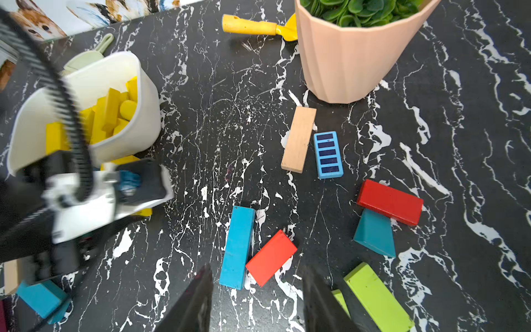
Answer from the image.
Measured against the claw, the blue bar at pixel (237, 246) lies left.
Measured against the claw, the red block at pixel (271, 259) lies right.
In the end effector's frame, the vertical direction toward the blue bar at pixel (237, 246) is down.
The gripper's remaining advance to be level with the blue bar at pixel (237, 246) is 10.5 cm.
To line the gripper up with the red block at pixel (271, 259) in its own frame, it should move 1.5 cm to the right and 10.2 cm down.
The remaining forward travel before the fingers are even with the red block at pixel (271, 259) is 9.1 cm.
